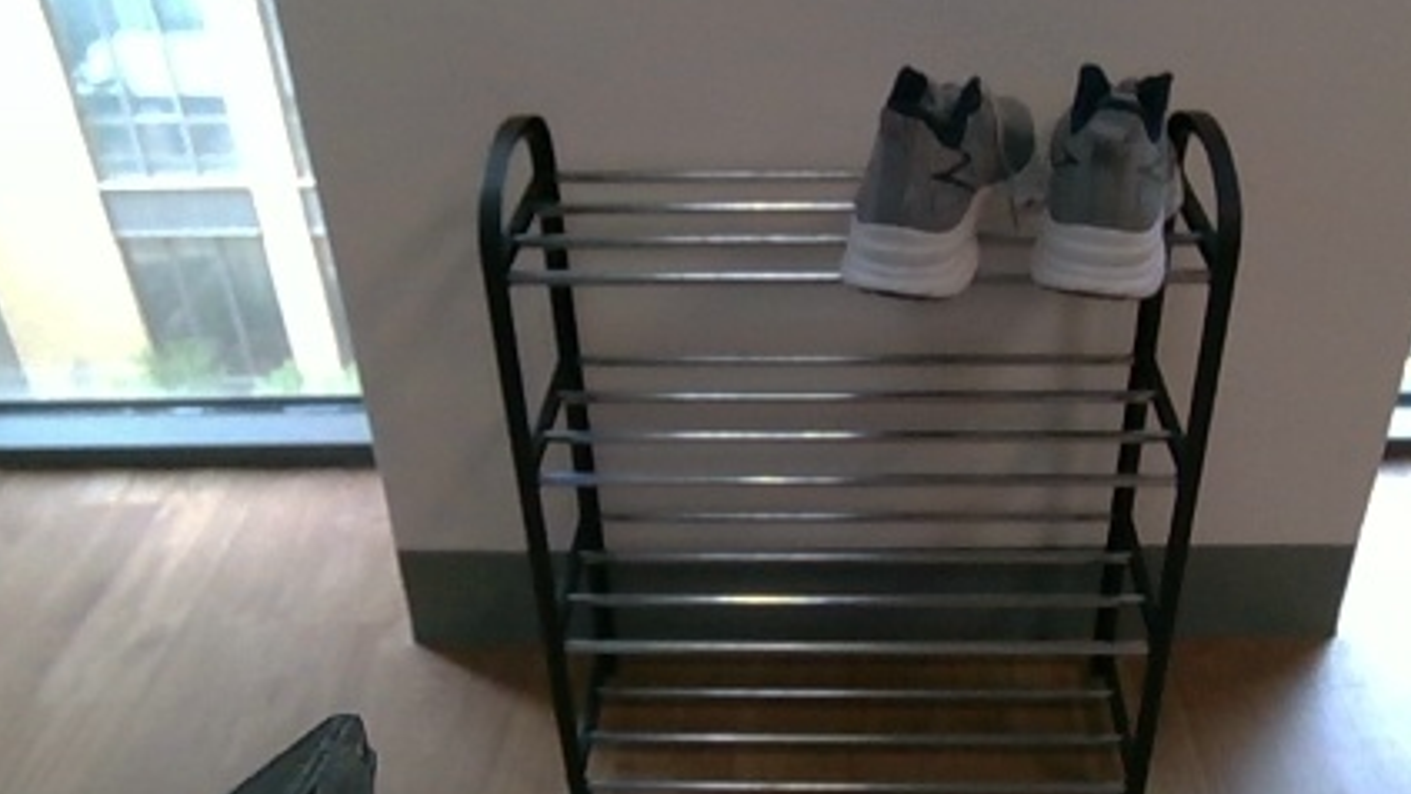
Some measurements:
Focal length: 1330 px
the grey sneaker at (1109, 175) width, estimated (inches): 3
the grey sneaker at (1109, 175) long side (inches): 5
